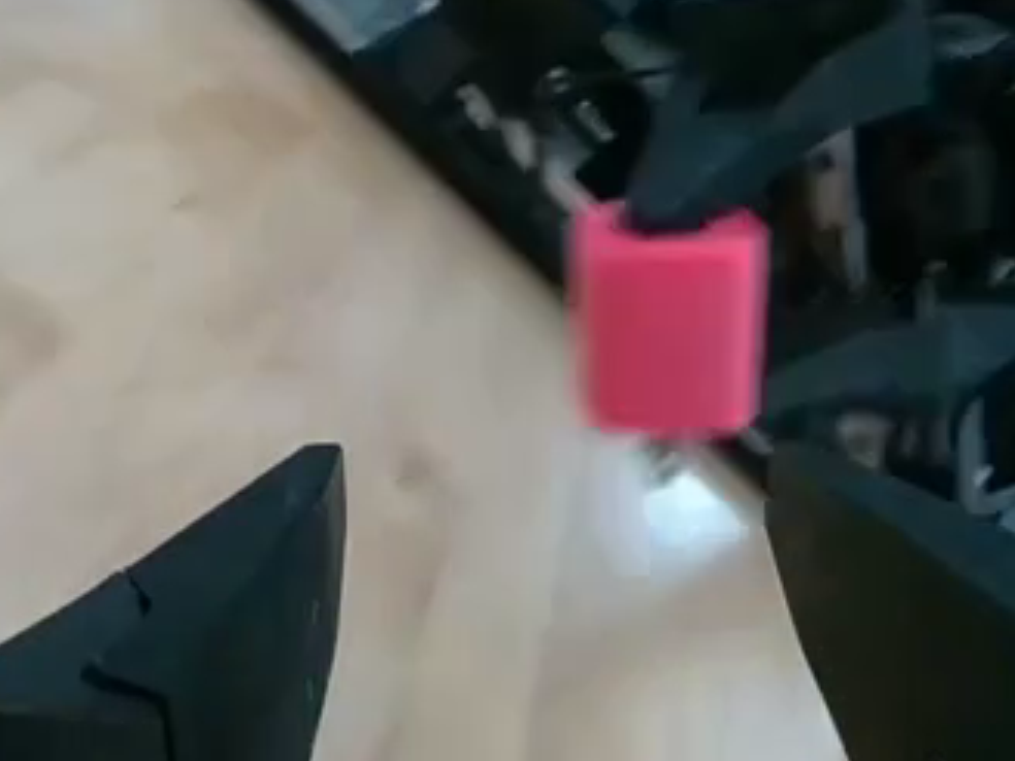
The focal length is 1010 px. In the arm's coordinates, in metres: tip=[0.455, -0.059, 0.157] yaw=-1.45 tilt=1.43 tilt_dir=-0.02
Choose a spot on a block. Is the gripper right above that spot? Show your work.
Block: at (669, 323)
Spot straight below the gripper: below the image
Error right in the image: about 0.039 m
Error up in the image: about 0.075 m
Image right, in the arm's axes = (cos(yaw), sin(yaw)) = (cos(-1.45), sin(-1.45)) = (0.121, -0.993)
Image up, in the arm's axes = (-sin(yaw), cos(yaw)) = (0.993, 0.121)
Move = error right * image right + error up * image up = 0.039 * (0.121, -0.993) + 0.075 * (0.993, 0.121) = (0.079, -0.030) m
Target = tip + move = (0.455, -0.059) + (0.079, -0.030) = (0.534, -0.089) m
Distance to move = sqrt(0.079^2 + (-0.030)^2) = 0.085 m
Lined up (within 0.02 m)? 0.085 >= 0.02, so no
